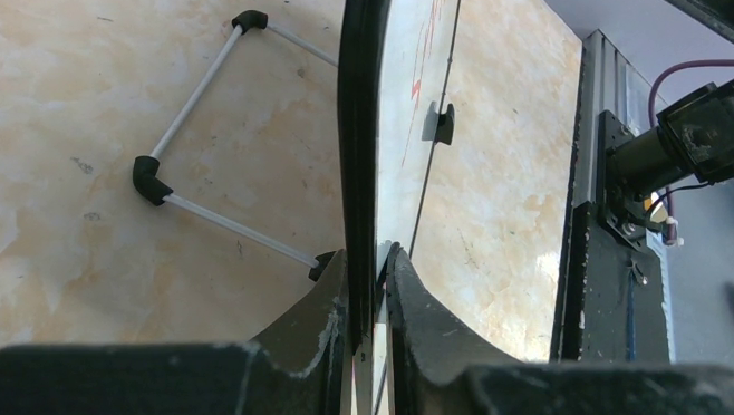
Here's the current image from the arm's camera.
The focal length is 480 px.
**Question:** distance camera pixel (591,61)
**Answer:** 0.659 metres.

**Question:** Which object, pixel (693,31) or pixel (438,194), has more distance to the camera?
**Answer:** Pixel (693,31).

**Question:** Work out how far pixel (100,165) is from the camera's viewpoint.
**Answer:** 0.227 metres.

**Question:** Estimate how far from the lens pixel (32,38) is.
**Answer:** 0.233 metres.

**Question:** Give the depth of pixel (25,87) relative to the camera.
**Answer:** 0.222 metres.

